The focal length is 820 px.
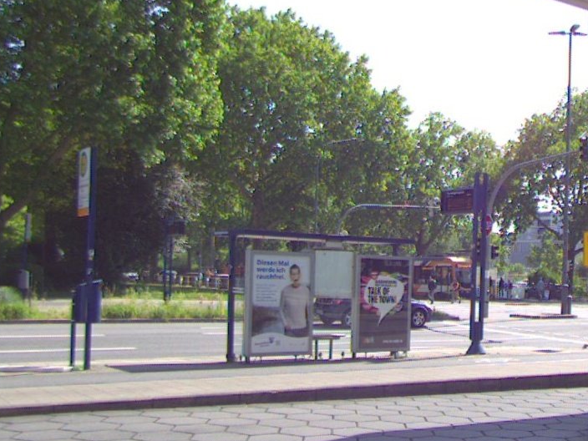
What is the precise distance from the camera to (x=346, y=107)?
6049cm

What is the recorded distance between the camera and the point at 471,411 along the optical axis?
8.70m

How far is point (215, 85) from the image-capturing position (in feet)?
153

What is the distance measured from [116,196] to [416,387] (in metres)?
35.4

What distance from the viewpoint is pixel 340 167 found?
59785 millimetres

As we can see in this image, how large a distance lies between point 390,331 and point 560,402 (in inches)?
274

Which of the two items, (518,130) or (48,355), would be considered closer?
(48,355)

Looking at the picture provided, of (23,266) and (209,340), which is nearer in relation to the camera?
(209,340)

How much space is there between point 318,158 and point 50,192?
1839 cm

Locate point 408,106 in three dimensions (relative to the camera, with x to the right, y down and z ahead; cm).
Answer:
(860, -826, 6185)

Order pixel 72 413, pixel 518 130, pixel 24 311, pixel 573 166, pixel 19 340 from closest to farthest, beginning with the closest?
pixel 72 413 → pixel 19 340 → pixel 24 311 → pixel 573 166 → pixel 518 130

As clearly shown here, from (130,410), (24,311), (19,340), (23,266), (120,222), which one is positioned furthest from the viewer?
(120,222)

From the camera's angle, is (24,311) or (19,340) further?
(24,311)

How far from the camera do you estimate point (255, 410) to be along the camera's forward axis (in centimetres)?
874

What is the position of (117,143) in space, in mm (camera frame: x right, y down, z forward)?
(-8713, -3714, 44623)

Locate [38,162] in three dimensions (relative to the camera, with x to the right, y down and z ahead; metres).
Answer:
(-11.80, -2.57, 42.12)

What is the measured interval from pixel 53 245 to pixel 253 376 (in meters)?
43.0

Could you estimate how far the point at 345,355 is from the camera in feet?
49.7

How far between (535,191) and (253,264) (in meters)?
61.2

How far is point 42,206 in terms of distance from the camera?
4498cm

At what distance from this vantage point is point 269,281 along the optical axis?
1537 cm

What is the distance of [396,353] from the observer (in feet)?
50.4

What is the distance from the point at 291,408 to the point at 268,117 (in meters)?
46.1
